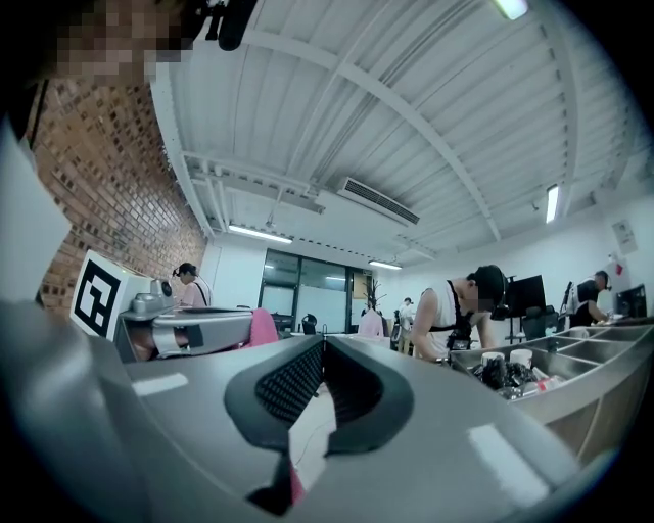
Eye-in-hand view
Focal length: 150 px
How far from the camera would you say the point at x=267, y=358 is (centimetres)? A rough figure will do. The camera is 7 cm from the point at x=267, y=358.
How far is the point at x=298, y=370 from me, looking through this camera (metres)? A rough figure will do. It's about 0.07 m away.
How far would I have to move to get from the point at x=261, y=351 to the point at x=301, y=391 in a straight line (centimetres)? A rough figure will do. They're about 4 cm apart.
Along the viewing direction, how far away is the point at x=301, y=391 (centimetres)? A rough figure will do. Maybe 8 cm.
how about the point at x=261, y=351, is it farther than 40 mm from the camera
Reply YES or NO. YES.
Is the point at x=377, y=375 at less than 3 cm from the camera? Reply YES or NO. NO.
